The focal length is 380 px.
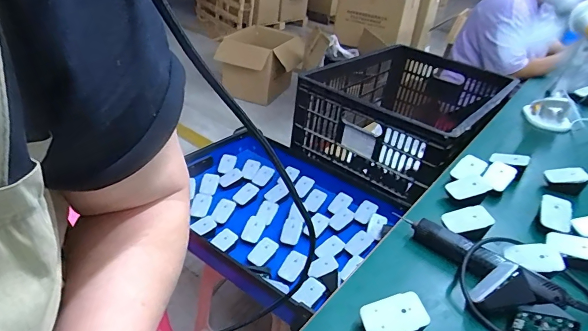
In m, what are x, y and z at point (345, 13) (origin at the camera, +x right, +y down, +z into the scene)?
(0.360, -1.063, 2.655)

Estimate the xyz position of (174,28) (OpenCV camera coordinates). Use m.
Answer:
(-0.059, -0.067, 0.188)

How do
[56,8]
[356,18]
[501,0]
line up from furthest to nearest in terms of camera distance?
1. [356,18]
2. [501,0]
3. [56,8]

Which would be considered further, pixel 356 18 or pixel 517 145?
pixel 356 18

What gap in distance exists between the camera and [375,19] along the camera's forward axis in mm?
2635

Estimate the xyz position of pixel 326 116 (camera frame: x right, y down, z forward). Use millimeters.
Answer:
(90, -136, 1059)

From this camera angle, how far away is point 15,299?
15.2 cm

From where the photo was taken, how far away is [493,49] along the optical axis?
133.2 cm

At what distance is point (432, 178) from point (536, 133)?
32.7 cm

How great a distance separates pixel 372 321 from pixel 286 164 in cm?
77.7

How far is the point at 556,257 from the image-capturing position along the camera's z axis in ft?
1.66

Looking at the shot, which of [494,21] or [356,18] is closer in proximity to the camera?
[494,21]

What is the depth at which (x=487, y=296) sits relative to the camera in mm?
457

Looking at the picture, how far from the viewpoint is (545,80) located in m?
1.28

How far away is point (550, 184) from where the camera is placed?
2.362 ft

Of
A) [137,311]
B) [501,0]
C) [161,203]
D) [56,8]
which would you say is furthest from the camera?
[501,0]

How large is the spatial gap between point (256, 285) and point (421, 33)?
243.9 centimetres

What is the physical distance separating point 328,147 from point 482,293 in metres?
0.70

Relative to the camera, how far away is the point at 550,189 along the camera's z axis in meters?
0.72

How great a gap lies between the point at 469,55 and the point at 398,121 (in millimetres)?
838

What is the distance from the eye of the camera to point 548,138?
93.1 cm

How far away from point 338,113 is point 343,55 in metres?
1.32

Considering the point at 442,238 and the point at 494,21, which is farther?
the point at 494,21
